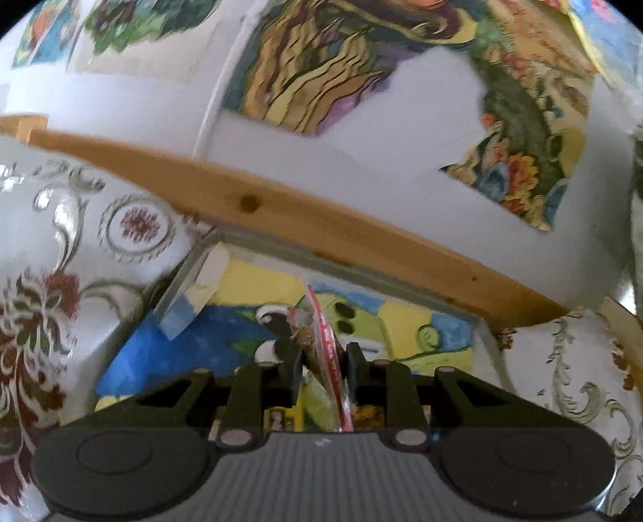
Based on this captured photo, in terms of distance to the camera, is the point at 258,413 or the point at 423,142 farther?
the point at 423,142

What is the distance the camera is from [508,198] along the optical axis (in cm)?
37.1

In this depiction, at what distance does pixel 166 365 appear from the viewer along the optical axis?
187 mm

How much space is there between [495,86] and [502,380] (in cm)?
38.7

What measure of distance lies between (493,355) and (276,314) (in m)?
0.26

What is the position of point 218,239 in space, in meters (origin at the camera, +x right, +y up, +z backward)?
(-0.111, 0.042, -0.297)

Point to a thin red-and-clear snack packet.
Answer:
(326, 353)

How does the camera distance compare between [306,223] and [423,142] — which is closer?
[306,223]

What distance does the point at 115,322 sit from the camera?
170 mm

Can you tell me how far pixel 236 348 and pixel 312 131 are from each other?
26.2cm

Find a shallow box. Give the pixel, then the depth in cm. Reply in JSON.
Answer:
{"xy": [348, 273], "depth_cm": 33.3}

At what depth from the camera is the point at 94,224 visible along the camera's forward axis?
180 mm

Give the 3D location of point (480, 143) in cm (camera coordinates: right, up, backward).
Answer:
(21.5, 18.6, -33.8)

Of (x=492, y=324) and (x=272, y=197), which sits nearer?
(x=272, y=197)

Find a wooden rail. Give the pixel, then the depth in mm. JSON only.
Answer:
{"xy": [321, 217], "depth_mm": 311}

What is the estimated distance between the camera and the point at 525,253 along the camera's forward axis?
1.341ft

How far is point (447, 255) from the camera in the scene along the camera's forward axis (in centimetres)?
33.2

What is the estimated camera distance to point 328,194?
36.6 centimetres

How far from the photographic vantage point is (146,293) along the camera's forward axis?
0.20 metres

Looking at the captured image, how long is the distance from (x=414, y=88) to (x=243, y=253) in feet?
0.96
